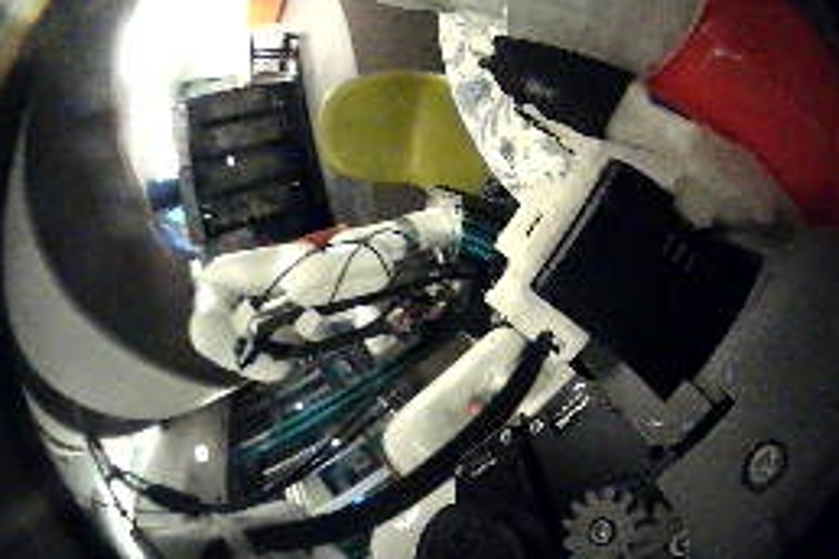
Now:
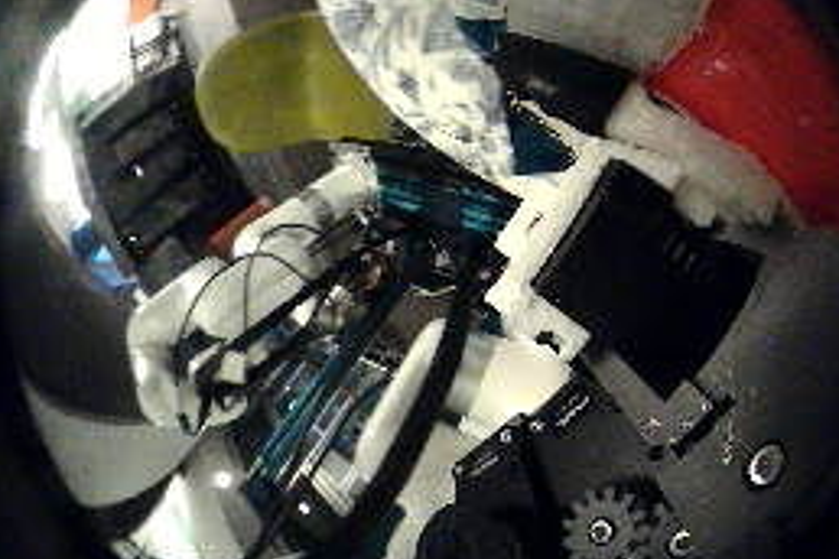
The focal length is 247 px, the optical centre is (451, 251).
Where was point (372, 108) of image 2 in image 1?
[464, 168]
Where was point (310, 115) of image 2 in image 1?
[412, 160]
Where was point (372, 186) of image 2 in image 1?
[455, 230]
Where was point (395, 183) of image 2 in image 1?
[474, 231]
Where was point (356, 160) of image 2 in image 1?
[447, 205]
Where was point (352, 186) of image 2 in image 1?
[440, 226]
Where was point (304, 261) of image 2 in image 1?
[391, 270]
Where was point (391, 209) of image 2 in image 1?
[466, 254]
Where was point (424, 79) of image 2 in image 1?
[521, 148]
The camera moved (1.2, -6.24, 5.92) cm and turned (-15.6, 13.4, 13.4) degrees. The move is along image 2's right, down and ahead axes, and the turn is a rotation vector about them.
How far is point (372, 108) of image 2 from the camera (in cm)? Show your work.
In image 1: (464, 168)
Lens distortion: too large to triangulate
Depth: about 83.9 cm
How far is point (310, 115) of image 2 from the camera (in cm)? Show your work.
In image 1: (412, 160)
Lens distortion: too large to triangulate
Depth: about 76.9 cm
